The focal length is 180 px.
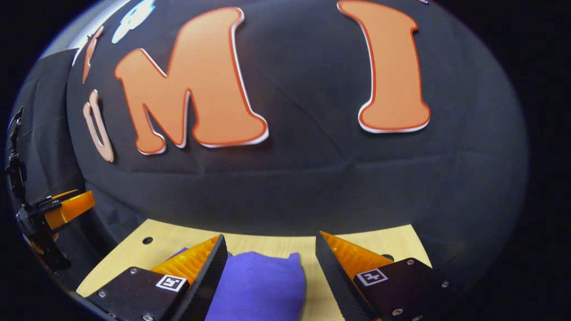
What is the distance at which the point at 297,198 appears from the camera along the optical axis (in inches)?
10.18

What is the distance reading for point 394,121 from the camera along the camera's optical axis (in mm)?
174

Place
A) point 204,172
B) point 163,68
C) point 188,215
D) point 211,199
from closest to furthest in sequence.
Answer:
point 163,68
point 204,172
point 211,199
point 188,215

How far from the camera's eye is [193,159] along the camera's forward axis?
0.23 meters

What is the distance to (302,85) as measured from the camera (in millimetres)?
165

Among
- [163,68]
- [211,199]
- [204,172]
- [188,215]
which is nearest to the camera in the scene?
[163,68]

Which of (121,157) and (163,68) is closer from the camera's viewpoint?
(163,68)

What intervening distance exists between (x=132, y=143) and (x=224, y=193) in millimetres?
199

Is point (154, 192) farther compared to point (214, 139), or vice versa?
point (154, 192)

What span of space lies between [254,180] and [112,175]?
16.45 inches

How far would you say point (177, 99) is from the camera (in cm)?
17.5

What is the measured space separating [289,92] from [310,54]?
0.168ft

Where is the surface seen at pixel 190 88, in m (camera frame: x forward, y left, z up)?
(0.168, 0.106, 0.096)

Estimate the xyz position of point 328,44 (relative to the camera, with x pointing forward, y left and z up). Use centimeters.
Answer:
(13.6, -4.7, 12.9)

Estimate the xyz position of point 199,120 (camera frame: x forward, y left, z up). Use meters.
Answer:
(0.192, 0.103, 0.057)

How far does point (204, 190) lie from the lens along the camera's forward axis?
0.27 meters

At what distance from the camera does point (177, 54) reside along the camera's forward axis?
141mm

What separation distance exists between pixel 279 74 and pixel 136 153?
289 mm

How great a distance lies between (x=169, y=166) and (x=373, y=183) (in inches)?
12.52

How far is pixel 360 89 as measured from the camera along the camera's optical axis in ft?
0.52

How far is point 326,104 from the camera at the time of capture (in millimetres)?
174

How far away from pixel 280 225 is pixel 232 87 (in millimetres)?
272

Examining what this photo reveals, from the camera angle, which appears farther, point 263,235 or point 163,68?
point 263,235
